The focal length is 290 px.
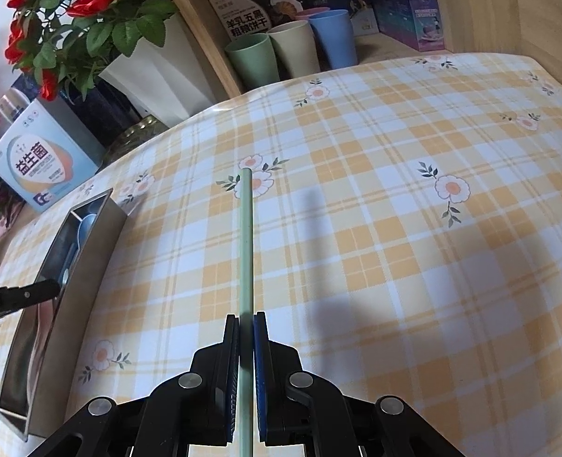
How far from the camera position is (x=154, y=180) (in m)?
0.346

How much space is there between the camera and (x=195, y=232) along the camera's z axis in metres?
0.252

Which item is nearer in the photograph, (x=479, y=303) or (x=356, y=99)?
(x=479, y=303)

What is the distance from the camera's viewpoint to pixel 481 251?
157mm

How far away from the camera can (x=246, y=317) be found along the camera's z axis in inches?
4.81

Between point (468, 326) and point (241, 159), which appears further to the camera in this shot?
point (241, 159)

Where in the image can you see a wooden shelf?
(194,7)

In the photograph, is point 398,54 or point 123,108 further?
point 123,108

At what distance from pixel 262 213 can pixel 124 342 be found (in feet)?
0.521

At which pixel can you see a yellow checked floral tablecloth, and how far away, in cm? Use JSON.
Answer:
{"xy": [390, 226], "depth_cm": 19.3}

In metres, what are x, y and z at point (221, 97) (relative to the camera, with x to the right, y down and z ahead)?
(-0.091, -0.216, 0.429)

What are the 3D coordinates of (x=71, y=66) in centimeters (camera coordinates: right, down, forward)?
(-28.7, -24.6, 28.6)

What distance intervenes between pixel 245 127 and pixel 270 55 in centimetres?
14.3

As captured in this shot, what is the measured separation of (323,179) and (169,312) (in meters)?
0.166

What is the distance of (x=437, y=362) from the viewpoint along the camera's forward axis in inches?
5.04

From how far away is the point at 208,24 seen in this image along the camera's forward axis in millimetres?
327

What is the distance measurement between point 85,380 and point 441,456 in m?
0.263

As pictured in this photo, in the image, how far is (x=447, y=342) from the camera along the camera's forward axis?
0.435 ft

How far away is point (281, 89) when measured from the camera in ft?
1.216
